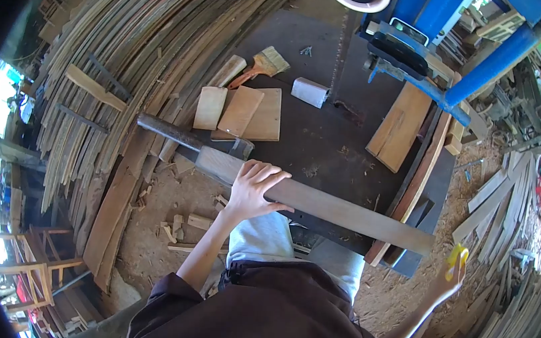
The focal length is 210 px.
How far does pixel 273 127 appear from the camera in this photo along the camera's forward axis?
1.640 ft

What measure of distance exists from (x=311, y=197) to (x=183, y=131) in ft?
1.148

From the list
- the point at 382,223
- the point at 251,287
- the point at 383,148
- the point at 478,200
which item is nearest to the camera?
the point at 251,287

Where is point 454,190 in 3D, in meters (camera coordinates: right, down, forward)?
(1.431, 0.151, 1.107)

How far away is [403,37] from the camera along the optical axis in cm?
23.7

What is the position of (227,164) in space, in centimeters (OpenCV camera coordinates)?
(-9.1, -1.0, 42.7)

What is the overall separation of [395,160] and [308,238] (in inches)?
18.15

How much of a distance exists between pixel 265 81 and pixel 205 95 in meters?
0.174

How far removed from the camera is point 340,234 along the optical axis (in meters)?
0.460

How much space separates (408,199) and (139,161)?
140.3cm

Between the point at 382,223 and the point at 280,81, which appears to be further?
the point at 280,81

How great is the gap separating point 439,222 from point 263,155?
1.425 meters

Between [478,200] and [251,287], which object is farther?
[478,200]

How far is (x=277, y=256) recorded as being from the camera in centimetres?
47.5

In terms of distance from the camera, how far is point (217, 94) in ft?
1.590

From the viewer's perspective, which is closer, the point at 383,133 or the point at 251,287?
the point at 251,287

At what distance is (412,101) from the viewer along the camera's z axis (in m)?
0.490

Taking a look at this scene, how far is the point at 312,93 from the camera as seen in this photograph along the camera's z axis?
0.500m

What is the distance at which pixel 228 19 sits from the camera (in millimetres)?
1176

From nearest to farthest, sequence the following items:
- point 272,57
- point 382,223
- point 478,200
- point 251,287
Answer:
point 251,287 → point 382,223 → point 272,57 → point 478,200

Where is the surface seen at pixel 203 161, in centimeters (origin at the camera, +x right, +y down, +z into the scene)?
(-14.7, -1.8, 43.4)

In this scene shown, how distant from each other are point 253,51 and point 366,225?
0.564 m

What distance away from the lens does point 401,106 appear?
493 mm
